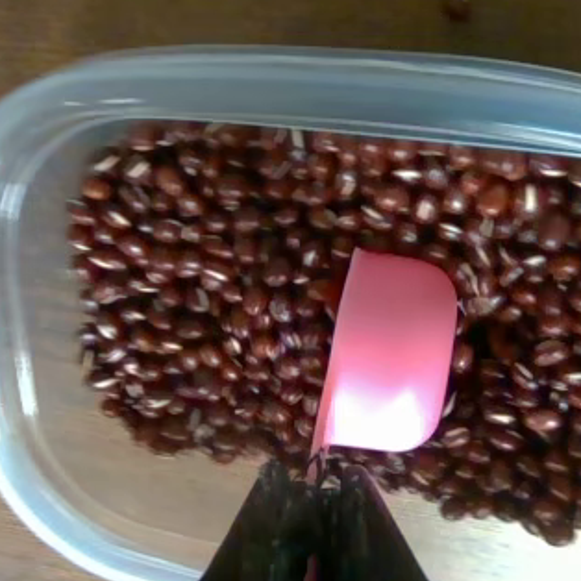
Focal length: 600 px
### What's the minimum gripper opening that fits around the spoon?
26 millimetres

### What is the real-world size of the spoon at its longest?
42 millimetres

